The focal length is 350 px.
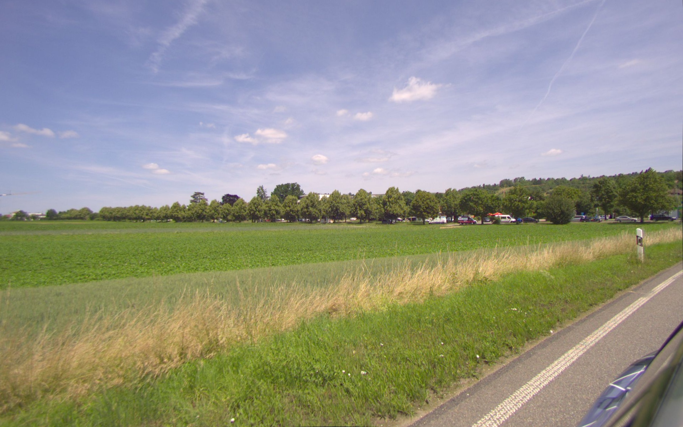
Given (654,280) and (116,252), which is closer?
(654,280)

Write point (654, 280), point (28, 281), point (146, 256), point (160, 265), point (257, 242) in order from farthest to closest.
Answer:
point (257, 242) → point (146, 256) → point (160, 265) → point (28, 281) → point (654, 280)

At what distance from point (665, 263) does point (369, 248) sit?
67.7ft

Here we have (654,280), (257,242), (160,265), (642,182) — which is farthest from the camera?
(642,182)

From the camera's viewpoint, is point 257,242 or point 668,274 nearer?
point 668,274

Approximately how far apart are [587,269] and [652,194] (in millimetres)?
85201

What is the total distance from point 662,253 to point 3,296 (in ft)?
65.3

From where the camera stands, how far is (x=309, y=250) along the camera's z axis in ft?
85.1

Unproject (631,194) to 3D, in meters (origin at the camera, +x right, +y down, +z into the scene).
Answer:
(60.67, -3.03, 72.68)

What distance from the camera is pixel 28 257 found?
72.1 feet

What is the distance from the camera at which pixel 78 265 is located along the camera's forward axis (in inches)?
727

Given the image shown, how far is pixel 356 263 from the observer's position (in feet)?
52.8

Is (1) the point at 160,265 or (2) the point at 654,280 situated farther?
(1) the point at 160,265

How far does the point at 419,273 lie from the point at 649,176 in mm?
86721

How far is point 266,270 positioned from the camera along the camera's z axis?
14705 millimetres

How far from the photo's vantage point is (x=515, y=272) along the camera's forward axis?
7.61 metres

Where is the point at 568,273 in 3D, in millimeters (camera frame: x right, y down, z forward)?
(5010, 1334, 7630)

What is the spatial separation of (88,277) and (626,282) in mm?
17964

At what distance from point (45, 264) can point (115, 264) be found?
10.9ft

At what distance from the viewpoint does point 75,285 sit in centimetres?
1221

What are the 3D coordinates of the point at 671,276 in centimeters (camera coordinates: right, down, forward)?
(751, 145, 793)

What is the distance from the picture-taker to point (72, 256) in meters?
22.8

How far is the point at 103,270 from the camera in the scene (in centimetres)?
1559
